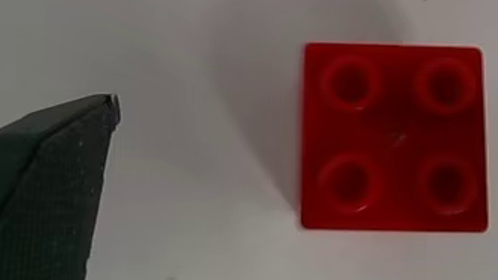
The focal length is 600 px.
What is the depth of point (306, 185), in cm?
10.3
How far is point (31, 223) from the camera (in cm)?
6.9
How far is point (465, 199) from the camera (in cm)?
9.9
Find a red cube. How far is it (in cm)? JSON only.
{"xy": [395, 135], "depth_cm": 10.3}
